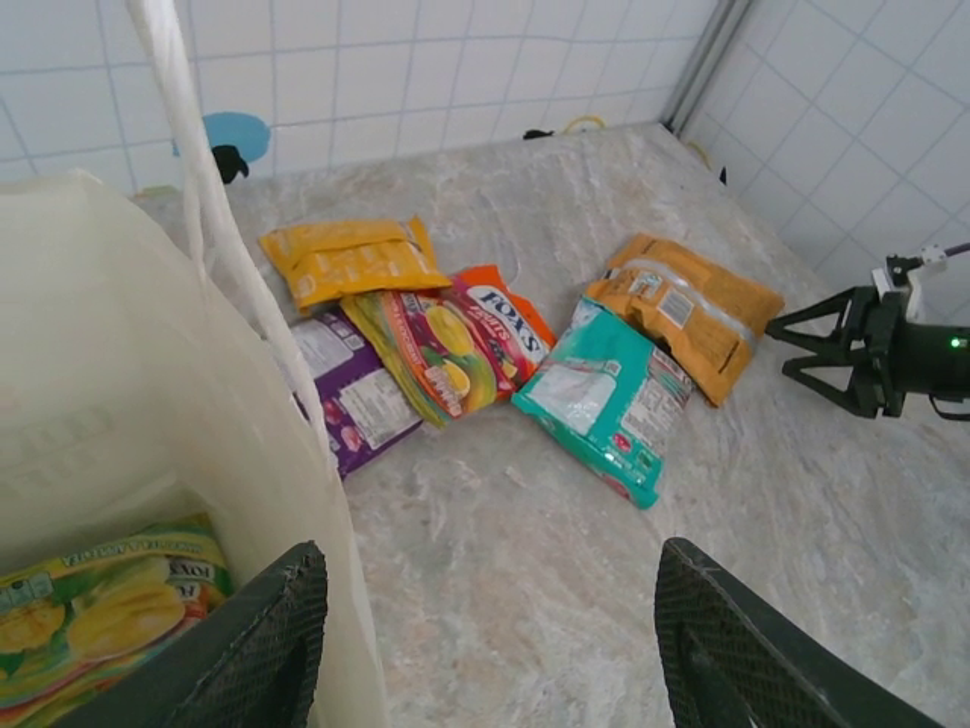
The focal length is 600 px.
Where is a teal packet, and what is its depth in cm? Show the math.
Location: (608, 393)
Edges: (550, 355), (666, 440)
Span in the image = √((666 − 550)² + (440 − 355)²) = 144 px
Actual span ≈ 11.9 cm
Distance from the camera = focal length × actual span / span in the image = 600 × 11.9 / 144 = 49.6 cm
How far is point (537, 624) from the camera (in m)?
0.396
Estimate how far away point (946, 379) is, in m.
0.450
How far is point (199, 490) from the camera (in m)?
0.351
